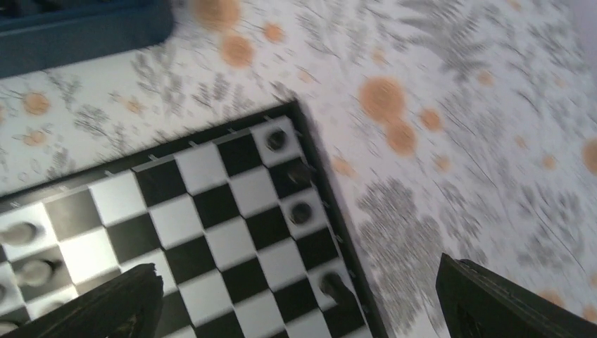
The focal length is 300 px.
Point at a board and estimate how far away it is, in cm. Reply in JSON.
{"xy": [212, 207], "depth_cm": 23.8}
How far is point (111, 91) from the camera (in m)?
0.245
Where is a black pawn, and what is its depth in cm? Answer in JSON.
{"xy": [301, 211], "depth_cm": 25.1}
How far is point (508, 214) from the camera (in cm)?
31.1
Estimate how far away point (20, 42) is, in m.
0.195
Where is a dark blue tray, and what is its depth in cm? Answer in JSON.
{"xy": [90, 28], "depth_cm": 20.4}
